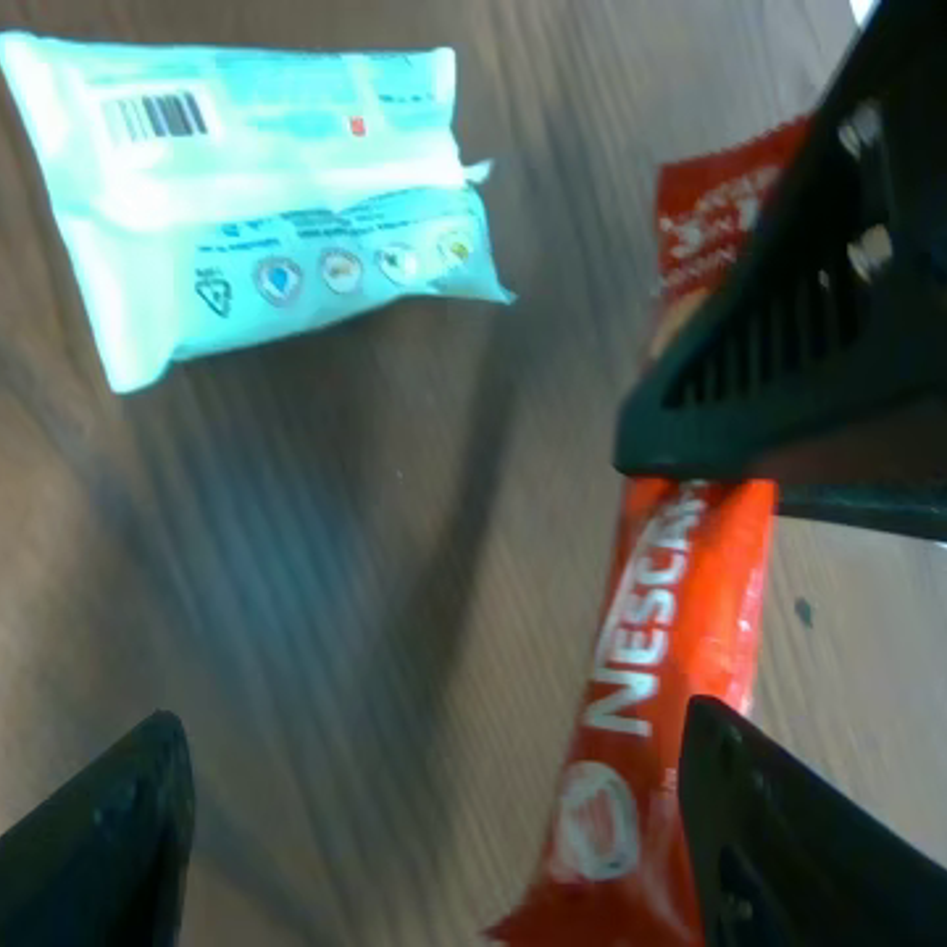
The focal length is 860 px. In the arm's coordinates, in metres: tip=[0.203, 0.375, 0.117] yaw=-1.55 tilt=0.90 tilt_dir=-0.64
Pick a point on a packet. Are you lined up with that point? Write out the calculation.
Packet: at (259, 182)
Where the gripper would land, going straight down: (78, 725)
Offset right in the picture ≈ 0.024 m
Offset up in the picture ≈ 0.133 m
Picture right, in the arm's axes = (cos(yaw), sin(yaw)) = (cos(-1.55), sin(-1.55)) = (0.021, -1.000)
Picture up, in the arm's axes = (-sin(yaw), cos(yaw)) = (1.000, 0.021)
Move = offset right * picture right + offset up * picture up = 0.024 * (0.021, -1.000) + 0.133 * (1.000, 0.021) = (0.134, -0.021) m
New position = tip + move = (0.203, 0.375) + (0.134, -0.021) = (0.337, 0.354) m
Length of the move = sqrt(0.134^2 + (-0.021)^2) = 0.136 m
Lined up (within 0.02 m)? 0.136 >= 0.02, so no
